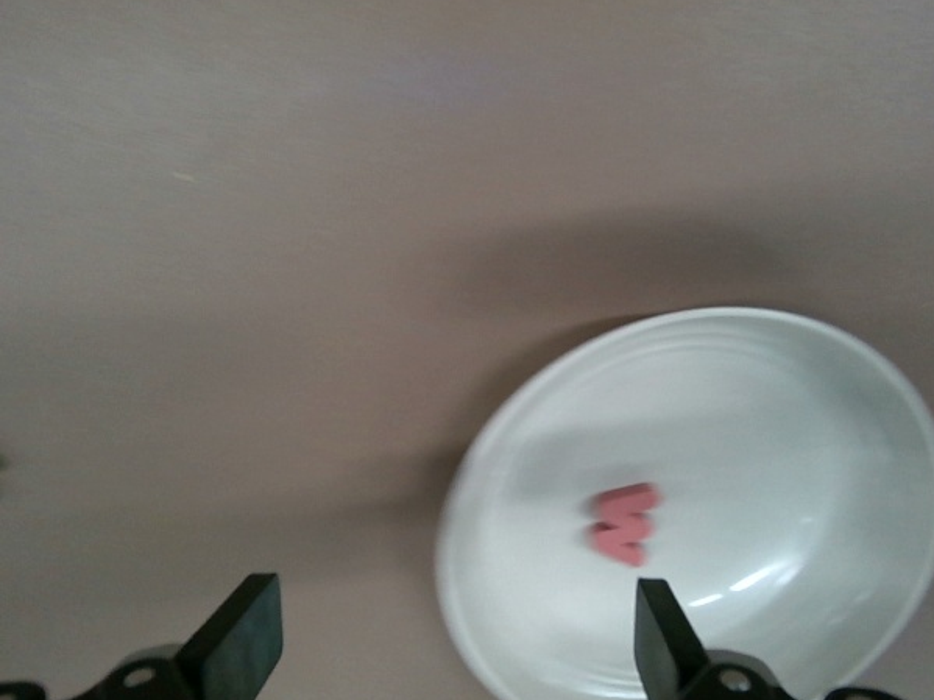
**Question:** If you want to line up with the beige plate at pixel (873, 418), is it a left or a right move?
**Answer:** right

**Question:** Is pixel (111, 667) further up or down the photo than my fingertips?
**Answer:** down

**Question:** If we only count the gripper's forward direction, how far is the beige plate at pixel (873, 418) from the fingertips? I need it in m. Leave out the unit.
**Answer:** 0.069

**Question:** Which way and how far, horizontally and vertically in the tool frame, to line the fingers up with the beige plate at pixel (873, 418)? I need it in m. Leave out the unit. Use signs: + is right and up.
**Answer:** (0.154, 0.034)

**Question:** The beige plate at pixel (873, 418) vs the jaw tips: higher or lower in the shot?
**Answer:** higher

